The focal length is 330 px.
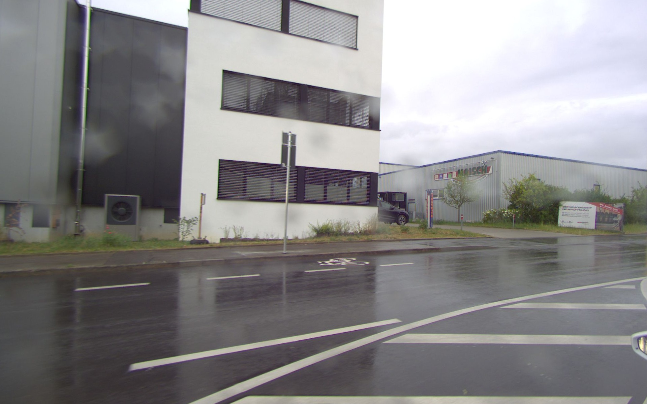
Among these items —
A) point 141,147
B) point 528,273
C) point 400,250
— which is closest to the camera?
point 400,250

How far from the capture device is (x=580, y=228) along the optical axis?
20.4 meters

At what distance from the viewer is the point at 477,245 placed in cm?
1189

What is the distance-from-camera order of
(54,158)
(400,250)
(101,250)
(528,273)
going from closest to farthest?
1. (101,250)
2. (400,250)
3. (54,158)
4. (528,273)

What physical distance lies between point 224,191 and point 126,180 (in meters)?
3.79

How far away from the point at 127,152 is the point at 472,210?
88.9 ft

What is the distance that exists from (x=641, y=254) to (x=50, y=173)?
112 ft

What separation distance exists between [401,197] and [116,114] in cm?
2904

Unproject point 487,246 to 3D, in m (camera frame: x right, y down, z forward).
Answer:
(5.82, 1.45, 11.93)

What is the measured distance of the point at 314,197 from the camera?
1569cm

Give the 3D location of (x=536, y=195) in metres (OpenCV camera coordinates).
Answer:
(14.74, -0.58, 23.20)

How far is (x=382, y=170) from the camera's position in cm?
4683

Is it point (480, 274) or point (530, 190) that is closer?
point (530, 190)

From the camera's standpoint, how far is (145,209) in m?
13.6

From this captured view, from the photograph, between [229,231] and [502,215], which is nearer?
[229,231]

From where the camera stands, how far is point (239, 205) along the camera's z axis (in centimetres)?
1438

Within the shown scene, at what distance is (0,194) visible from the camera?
10.9 metres

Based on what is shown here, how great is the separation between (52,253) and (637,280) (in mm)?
12900

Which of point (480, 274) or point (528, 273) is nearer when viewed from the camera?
point (528, 273)

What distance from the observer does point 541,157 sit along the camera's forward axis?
96.7 feet

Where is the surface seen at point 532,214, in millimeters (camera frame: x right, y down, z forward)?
(15363, 736, 24620)

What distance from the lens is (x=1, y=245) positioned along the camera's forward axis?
8680mm

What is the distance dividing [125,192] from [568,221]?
27.1 m
